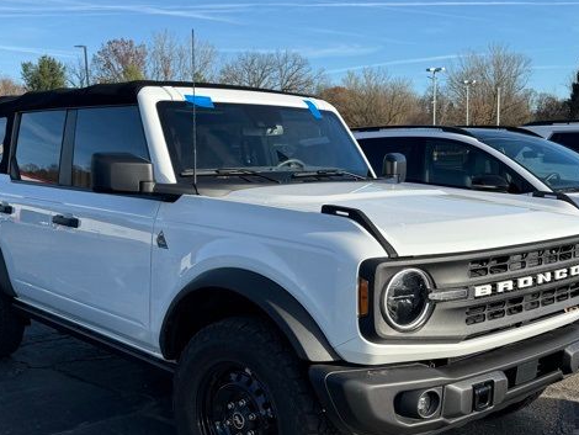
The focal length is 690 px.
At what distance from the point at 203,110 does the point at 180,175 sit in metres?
0.53

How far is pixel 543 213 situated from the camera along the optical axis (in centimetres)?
338

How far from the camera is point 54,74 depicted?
61.8 metres

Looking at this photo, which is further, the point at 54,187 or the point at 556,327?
the point at 54,187

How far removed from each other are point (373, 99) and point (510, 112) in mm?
11081

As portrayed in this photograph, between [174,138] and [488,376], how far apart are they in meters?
1.97

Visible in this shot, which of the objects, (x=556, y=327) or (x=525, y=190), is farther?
(x=525, y=190)

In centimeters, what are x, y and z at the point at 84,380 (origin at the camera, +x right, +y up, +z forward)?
(-147, -116, 490)

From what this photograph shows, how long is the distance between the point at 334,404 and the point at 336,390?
60 mm

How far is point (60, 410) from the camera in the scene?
430 cm

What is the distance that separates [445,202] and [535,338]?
0.75 m

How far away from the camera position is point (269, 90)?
4.48m

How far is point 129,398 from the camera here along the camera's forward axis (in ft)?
14.8

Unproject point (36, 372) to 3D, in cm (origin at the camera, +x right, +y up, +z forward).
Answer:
(-187, -115, 504)

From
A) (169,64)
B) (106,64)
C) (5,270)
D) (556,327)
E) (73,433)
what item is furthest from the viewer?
(106,64)

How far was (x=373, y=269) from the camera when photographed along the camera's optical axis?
8.35 ft

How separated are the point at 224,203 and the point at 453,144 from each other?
404 cm

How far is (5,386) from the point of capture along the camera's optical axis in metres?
4.74

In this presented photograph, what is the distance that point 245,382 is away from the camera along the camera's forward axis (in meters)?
3.05

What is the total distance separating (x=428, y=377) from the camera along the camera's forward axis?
265cm

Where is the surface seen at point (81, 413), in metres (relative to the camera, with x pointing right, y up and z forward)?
(-1.30, -1.22, 4.26)

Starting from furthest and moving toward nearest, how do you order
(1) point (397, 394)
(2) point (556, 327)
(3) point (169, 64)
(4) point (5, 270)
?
(3) point (169, 64)
(4) point (5, 270)
(2) point (556, 327)
(1) point (397, 394)

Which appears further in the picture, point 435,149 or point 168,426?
point 435,149
